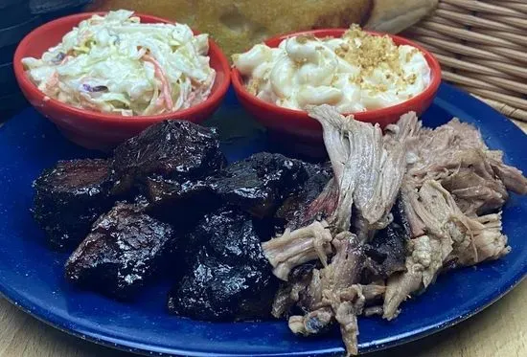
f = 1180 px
the red bowl with macaroni and cheese near <308, 126> longest dimension (centimetres) = 9.9
approx. length of the burnt end near <167, 154> (centimetres) = 4.9
the red bowl near <102, 122> max extent (centimetres) = 10.2
the shredded carrot near <163, 81> grasp width (centimetres) = 0.4
